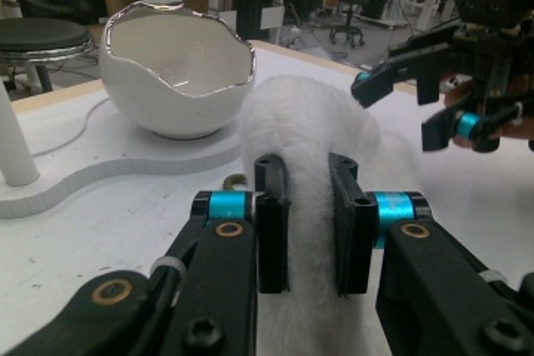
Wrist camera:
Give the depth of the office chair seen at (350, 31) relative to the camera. The camera is 3.71 m from the office chair seen at (350, 31).
